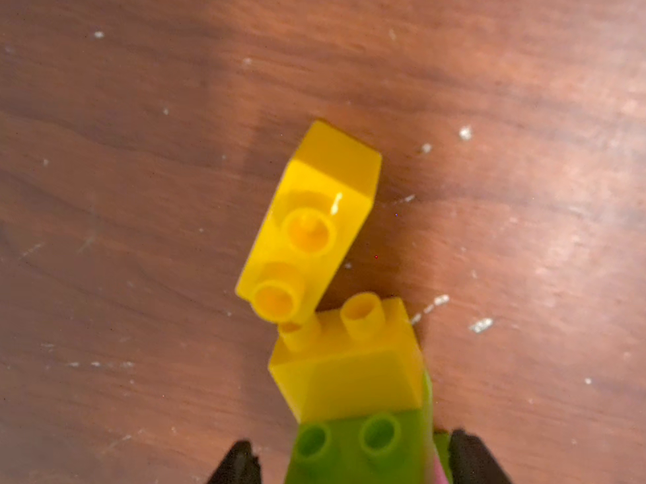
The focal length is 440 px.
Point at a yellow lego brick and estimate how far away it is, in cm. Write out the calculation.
Location: (319, 209)
Edge pixels: (260, 316), (354, 139)
Span in the image = sqrt((354 - 260)^2 + (316 - 139)^2) = 200 px
True span ≈ 3.7 cm
Distance = focal length * true span / span in the image = 440 * 3.7 / 200 = 8.1 cm
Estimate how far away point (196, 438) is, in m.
0.155
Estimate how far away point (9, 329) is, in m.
0.143
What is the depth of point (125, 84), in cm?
9.5
